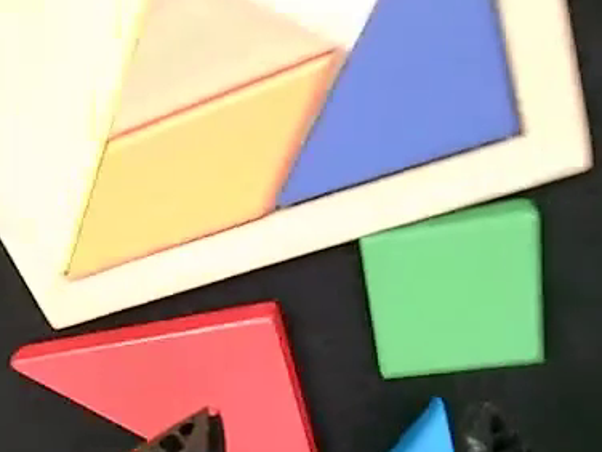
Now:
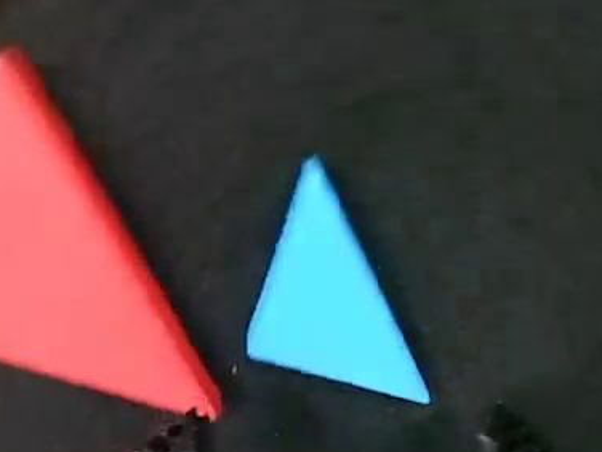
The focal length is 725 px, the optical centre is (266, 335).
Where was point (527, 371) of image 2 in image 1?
out of view
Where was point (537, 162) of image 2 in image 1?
[565, 416]
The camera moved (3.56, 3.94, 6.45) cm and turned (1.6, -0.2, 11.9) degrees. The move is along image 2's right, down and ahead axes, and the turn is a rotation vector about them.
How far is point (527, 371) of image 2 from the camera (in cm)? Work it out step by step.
In image 1: out of view, so can't triangulate
Estimated depth ≈ 14.6 cm
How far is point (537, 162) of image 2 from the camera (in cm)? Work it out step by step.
In image 1: (565, 416)
Lens distortion: small
Without the rotation = (565, 416) rotated by (-1.6, 0.2, -11.9) degrees = (581, 373)
Shift in y = 373 - 162 = 211 px
Pixels from centre = 373 - 335 = 38 px
Depth = (focal length × move down - pixels from centre × move ahead) / shift = (725 × 3.94 - 38 × 6.45) / 211 = (2856.5 - 245.1) / 211 = 2611.4 / 211 = 12.4 cm
